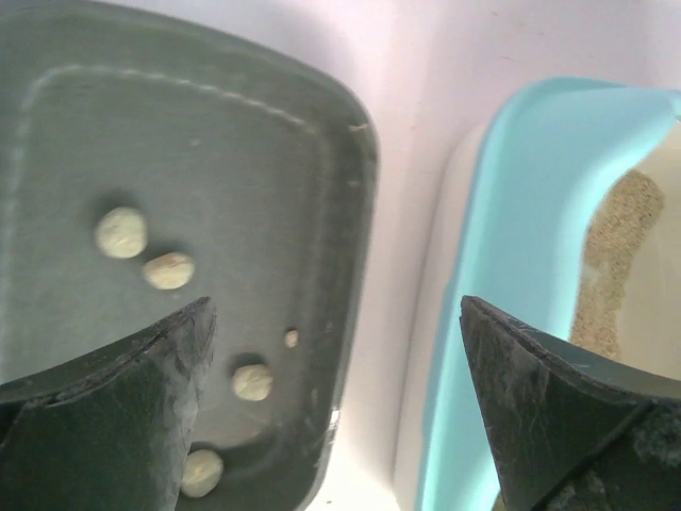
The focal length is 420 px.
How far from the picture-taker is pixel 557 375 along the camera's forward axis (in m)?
0.084

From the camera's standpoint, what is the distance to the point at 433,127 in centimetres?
38.1

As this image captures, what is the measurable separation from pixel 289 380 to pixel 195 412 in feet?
0.790

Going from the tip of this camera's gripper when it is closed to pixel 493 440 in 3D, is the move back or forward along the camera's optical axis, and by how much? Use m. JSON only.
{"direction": "back", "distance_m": 0.029}

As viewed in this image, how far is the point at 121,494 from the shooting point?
8.6cm

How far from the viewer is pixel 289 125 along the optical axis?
330 millimetres

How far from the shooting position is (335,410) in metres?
0.318

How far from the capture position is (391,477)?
42.2 centimetres

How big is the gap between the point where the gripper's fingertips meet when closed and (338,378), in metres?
0.183

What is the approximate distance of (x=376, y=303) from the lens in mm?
387

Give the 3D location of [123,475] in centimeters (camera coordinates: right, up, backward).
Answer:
(-4.6, -4.6, -8.6)

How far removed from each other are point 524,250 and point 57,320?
0.330 metres

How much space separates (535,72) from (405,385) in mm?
337

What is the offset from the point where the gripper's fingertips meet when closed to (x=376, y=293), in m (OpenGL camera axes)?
(0.032, -0.016, -0.236)

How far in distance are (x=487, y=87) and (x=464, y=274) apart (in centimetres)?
20.3

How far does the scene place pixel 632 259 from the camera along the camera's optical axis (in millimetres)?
487

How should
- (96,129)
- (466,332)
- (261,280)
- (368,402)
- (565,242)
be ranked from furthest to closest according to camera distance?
(368,402), (261,280), (96,129), (565,242), (466,332)

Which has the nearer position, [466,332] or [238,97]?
[466,332]

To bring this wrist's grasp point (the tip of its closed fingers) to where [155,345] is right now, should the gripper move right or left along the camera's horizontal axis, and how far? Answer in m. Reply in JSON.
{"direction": "left", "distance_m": 0.044}

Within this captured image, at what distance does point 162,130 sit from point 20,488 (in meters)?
0.282

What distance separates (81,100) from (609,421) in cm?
33.6

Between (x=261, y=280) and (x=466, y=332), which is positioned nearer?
(x=466, y=332)

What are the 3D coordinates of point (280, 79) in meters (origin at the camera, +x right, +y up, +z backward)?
(-0.043, 0.121, -0.282)

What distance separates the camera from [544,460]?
9.0 centimetres

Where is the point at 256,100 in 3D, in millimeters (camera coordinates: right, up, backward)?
(-66, 119, -315)

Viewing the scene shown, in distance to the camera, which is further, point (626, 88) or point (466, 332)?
point (626, 88)

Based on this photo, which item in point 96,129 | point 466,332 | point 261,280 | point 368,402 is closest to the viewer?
point 466,332
